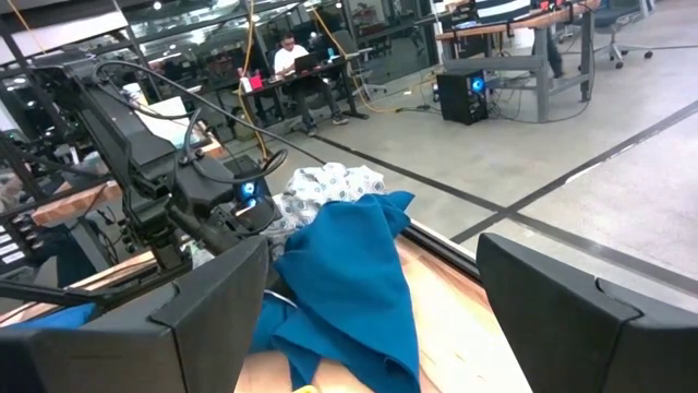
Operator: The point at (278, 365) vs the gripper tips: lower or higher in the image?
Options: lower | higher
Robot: lower
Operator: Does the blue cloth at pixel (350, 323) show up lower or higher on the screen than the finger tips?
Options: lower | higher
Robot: lower
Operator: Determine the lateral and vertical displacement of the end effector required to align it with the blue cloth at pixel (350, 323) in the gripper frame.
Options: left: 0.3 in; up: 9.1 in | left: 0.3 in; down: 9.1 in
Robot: left: 0.3 in; down: 9.1 in
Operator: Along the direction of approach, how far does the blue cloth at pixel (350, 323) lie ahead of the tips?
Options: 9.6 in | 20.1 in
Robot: 9.6 in
